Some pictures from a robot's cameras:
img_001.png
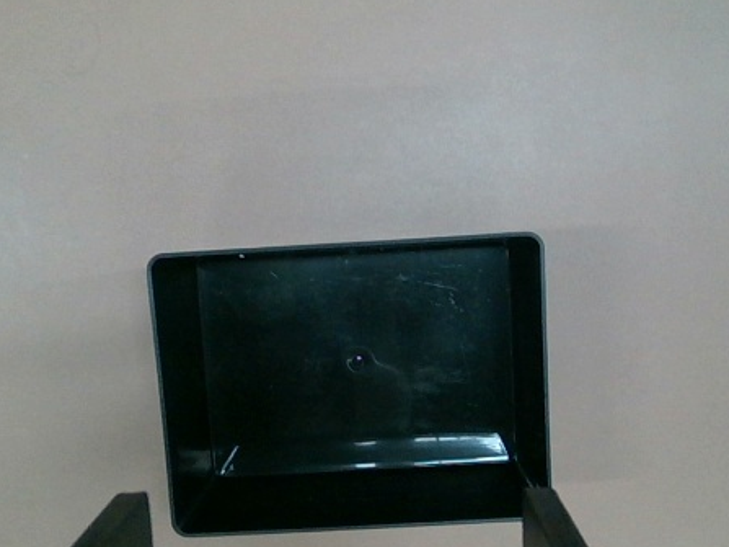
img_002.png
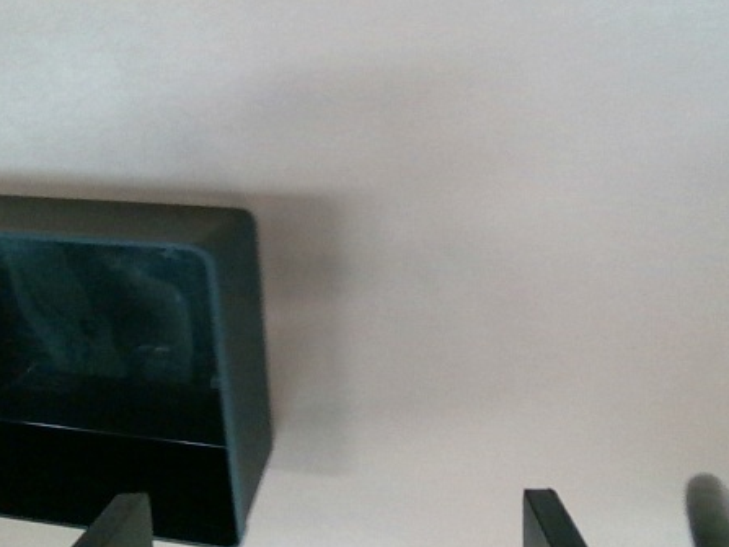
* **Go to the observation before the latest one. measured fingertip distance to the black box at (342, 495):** 42.2 cm
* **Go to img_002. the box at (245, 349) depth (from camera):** 43.8 cm
